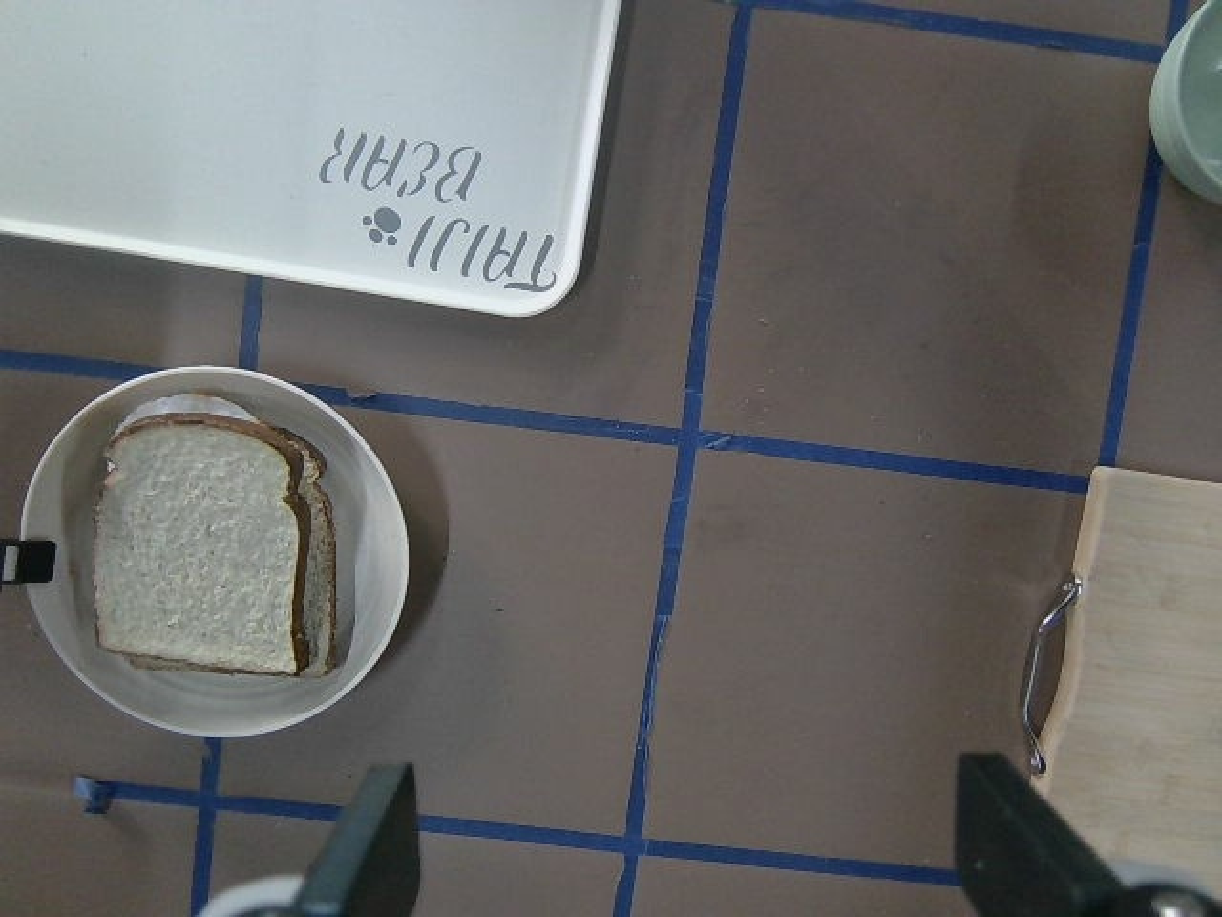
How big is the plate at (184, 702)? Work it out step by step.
True span ≈ 19.9 cm
Edges: (214, 367), (214, 736)
Span in pixels = 736 - 367 = 369 px
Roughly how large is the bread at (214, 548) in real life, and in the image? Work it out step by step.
True span ≈ 14.0 cm
Edges: (214, 400), (214, 669)
Span in pixels = 669 - 400 = 269 px
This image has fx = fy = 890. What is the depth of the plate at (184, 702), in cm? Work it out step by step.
Distance from the camera = focal length * true span / span in pixels = 890 * 19.9 / 369 = 48.0 cm
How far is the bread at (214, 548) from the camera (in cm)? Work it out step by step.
Distance from the camera = focal length * true span / span in pixels = 890 * 14.0 / 269 = 46.3 cm
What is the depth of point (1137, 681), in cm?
49.3
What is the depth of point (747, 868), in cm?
51.4
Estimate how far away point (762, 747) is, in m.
0.507
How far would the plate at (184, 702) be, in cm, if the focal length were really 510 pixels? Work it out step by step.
Distance from the camera = focal length * true span / span in pixels = 510 * 19.9 / 369 = 27.5 cm
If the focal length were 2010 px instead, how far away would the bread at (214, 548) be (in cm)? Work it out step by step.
Distance from the camera = focal length * true span / span in pixels = 2010 * 14.0 / 269 = 104.6 cm
